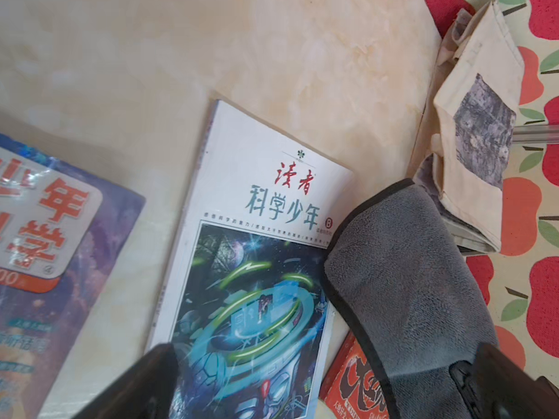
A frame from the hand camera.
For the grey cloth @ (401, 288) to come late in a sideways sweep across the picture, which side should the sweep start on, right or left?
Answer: left
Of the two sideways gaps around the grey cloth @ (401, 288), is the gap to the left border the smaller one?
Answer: no
